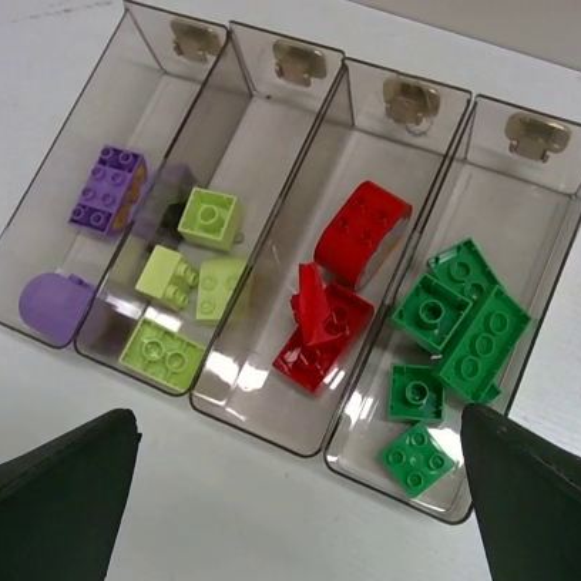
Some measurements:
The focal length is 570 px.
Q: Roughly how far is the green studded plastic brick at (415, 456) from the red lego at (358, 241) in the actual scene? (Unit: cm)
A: 12.7 centimetres
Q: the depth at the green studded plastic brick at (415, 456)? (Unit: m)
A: 0.316 metres
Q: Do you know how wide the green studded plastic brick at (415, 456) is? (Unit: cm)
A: 3.1 centimetres
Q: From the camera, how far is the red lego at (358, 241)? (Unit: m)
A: 0.326 metres
